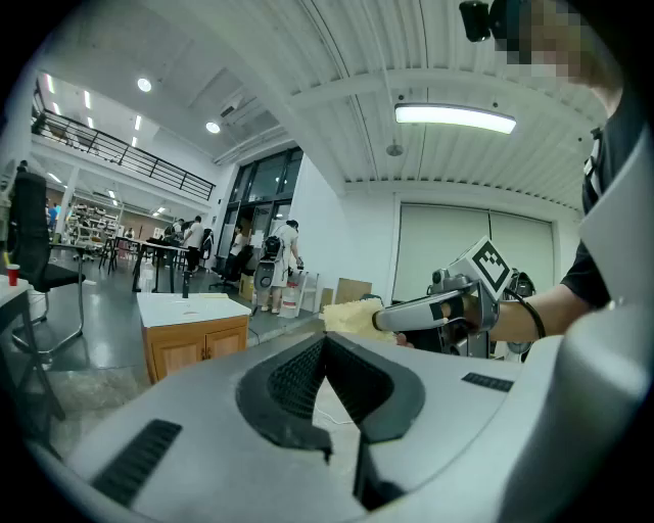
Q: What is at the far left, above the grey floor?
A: It is a black office chair.
Q: Please report the distance between the lens and the surface at (460, 180). I need it in meters. Leave out the unit.
A: 2.03
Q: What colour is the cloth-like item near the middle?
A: Pale yellow
Q: How far away does the point at (347, 315) sit from the point where this was shot (meters)? Leave out the unit.
A: 0.17
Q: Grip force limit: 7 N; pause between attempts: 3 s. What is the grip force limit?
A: 7 N
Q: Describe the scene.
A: A wide-angle view shows a large, bright indoor workspace with white walls, a ribbed white ceiling and an upper level with a railing. A person on the right has a handheld device with a black-and-white square marker by their hand, and a small wooden cabinet stands left of centre. Other people, desks and chairs are in the background, and a gripper fills the foreground.
